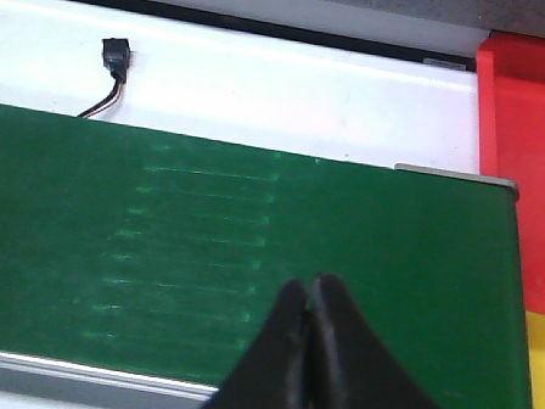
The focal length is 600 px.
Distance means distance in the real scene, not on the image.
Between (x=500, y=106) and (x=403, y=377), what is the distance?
1.521 feet

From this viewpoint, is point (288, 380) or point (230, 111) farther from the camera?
point (230, 111)

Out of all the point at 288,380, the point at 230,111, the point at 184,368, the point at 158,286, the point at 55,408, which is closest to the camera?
the point at 288,380

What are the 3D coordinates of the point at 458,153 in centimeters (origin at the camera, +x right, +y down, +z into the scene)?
(14.8, -4.0, 47.0)

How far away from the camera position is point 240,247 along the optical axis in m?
0.342

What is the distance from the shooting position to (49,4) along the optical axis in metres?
0.538

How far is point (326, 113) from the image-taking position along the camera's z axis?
1.590 feet

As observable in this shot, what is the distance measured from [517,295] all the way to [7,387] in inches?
11.38

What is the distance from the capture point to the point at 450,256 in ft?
1.129

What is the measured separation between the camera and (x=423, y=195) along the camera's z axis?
0.365m

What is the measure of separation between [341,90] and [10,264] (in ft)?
0.945

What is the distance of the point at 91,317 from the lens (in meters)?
0.317

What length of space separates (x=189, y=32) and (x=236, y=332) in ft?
1.016

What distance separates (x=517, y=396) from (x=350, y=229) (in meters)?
0.121

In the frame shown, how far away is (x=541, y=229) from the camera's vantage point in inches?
17.06

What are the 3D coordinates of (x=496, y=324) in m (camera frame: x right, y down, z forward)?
(0.121, 0.064, 0.323)

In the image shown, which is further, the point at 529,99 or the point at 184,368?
the point at 529,99

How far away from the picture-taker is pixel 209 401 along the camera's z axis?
7.6 cm

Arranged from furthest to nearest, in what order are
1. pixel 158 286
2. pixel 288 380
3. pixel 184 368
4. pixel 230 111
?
pixel 230 111
pixel 158 286
pixel 184 368
pixel 288 380

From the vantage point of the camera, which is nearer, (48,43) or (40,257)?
(40,257)

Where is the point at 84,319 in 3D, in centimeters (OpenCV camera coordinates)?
(-9.5, 5.8, 31.7)

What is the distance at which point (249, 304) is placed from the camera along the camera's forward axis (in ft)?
1.065

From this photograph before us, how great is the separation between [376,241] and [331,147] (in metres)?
0.135
